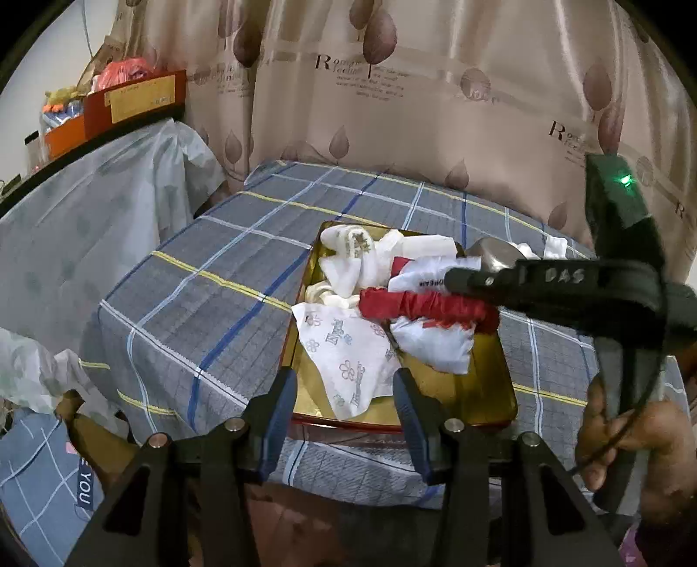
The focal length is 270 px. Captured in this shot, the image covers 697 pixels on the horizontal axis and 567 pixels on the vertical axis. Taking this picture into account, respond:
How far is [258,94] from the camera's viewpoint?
1.463ft

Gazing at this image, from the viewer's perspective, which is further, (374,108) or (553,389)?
(374,108)

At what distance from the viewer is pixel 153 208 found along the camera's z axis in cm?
58.9

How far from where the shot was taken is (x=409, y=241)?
0.859ft

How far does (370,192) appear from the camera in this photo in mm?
496

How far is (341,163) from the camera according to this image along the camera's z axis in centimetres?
60.2

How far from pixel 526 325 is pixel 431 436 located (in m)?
0.298

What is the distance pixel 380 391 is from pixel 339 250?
12.5 centimetres

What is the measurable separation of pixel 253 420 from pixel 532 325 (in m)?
0.345

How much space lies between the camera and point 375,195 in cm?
49.1

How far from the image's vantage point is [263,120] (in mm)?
506

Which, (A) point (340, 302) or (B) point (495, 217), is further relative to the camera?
(B) point (495, 217)

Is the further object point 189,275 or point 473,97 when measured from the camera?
point 473,97

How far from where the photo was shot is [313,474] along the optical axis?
164 millimetres

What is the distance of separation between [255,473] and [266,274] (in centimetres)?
26.5

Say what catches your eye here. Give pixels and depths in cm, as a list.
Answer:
- red-and-white cloth (431, 305): 18.1 cm
- desk (196, 305): 25.7 cm
- gold tin tray (479, 393): 17.6 cm

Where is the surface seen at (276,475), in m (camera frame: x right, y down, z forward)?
(-0.051, 0.132, 0.168)

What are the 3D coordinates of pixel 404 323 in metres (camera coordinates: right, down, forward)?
(0.045, 0.017, 0.193)
